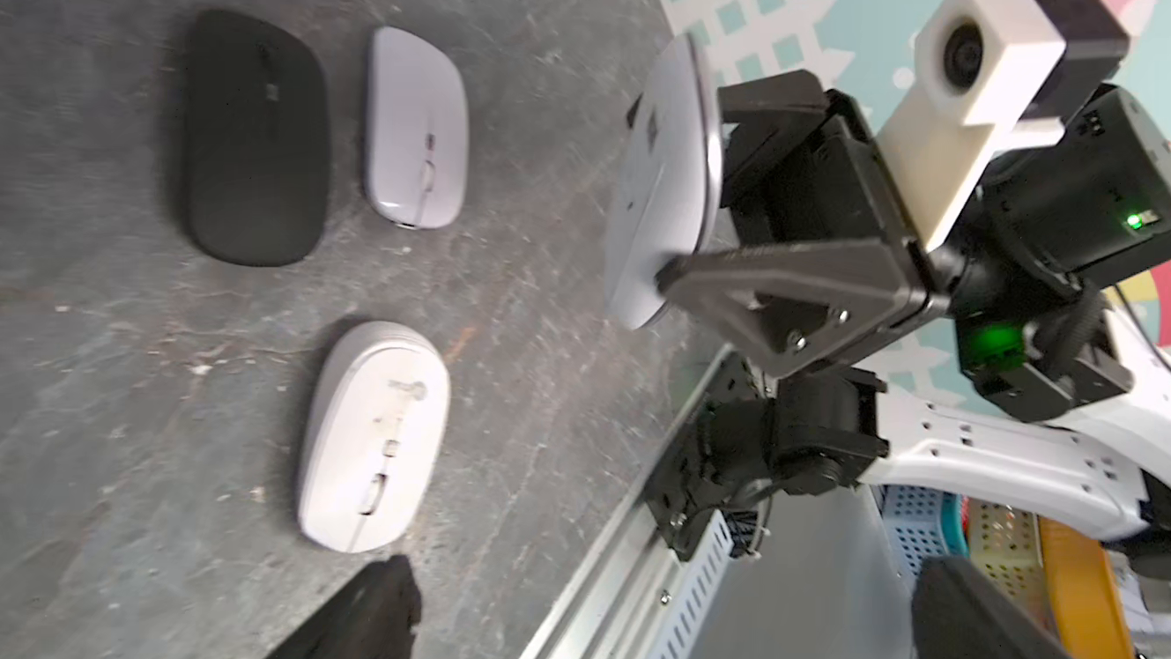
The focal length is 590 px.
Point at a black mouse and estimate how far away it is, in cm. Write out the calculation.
Position in the image: (255, 108)
Opposite edges: (256, 265), (258, 19)
Apparent size = sqrt((258 - 256)**2 + (265 - 19)**2) = 246 px
Physical size ~ 10.8 cm
Distance from the camera = focal length * physical size / apparent size = 590 * 10.8 / 246 = 25.9 cm
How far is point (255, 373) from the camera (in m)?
0.259
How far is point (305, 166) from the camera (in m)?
0.275
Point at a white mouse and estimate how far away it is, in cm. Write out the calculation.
Position in the image: (379, 402)
Opposite edges: (307, 423), (436, 453)
Apparent size = sqrt((436 - 307)**2 + (453 - 423)**2) = 132 px
Physical size ~ 5.8 cm
Distance from the camera = focal length * physical size / apparent size = 590 * 5.8 / 132 = 25.9 cm
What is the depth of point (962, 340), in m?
0.306
